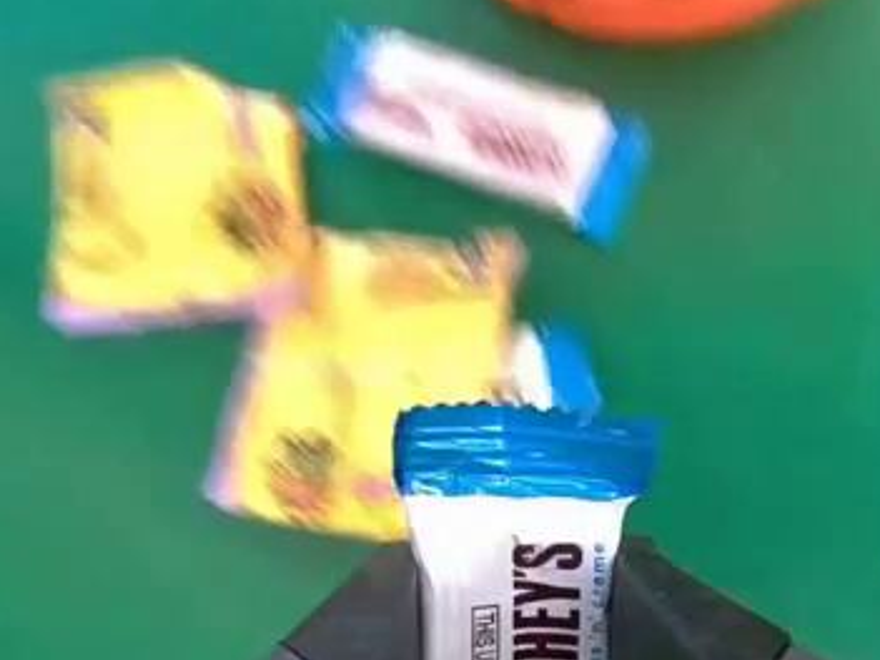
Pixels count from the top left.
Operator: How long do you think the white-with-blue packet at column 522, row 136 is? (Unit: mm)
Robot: 98
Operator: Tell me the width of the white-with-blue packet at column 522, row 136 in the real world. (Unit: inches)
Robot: 1.3
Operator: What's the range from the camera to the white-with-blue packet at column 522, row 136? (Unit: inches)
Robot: 8.8
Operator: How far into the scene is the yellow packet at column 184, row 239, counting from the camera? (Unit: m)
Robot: 0.236
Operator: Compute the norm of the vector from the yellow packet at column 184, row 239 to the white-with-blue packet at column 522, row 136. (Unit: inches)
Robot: 4.0
